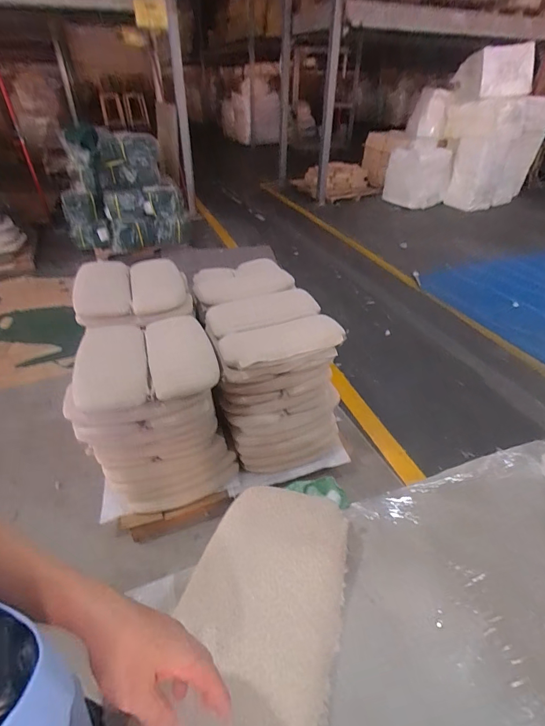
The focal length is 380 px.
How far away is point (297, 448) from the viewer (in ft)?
5.104

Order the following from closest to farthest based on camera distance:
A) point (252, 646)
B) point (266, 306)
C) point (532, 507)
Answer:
point (252, 646) → point (532, 507) → point (266, 306)

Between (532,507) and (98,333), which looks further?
(98,333)

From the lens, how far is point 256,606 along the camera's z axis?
54.2 cm

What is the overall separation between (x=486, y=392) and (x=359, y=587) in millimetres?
1901

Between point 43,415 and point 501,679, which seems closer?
point 501,679

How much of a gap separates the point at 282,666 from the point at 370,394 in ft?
6.391

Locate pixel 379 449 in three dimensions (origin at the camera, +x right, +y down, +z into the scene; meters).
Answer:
(0.523, 0.420, 1.834)

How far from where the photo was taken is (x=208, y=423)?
1.273 metres

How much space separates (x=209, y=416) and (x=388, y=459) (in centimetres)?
97.8

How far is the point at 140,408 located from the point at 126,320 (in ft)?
1.455

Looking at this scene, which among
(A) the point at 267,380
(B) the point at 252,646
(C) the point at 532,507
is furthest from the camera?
(A) the point at 267,380

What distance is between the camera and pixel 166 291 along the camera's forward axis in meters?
1.711

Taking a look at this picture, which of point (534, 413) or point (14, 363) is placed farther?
point (14, 363)

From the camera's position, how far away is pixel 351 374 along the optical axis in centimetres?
242.0

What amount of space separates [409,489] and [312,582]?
1.035 ft

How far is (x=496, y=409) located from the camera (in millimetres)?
2074

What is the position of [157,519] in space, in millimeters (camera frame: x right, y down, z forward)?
(-434, 589, 1416)

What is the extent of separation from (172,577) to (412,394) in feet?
6.391

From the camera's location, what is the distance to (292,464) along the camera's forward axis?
1.575 m

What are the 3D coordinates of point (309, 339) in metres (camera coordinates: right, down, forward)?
(0.133, -0.087, 1.363)

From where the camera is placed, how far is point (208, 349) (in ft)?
4.484

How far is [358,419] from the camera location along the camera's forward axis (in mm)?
1940
